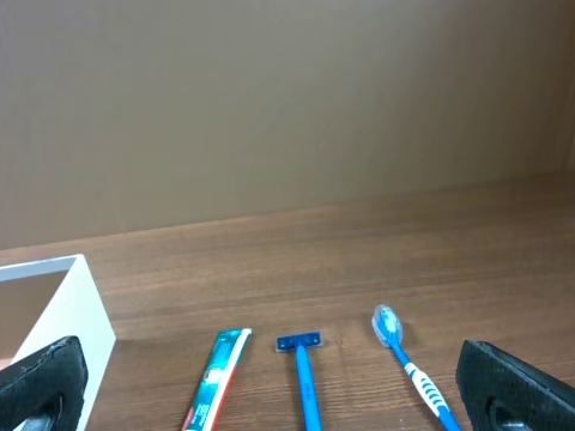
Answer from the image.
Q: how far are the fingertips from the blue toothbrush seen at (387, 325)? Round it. 27 cm.
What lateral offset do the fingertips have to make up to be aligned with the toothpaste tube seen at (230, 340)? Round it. Left by 5 cm.
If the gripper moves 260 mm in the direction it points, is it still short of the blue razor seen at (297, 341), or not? No.
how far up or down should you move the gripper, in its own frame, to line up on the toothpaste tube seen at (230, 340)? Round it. Down by 18 cm.
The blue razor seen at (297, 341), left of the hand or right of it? Right.
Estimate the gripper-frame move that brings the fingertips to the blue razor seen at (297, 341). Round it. Right by 1 cm, down by 18 cm, forward by 20 cm.
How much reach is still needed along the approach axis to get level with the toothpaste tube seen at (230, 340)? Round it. 20 cm.
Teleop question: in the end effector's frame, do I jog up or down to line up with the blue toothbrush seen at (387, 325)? Down.
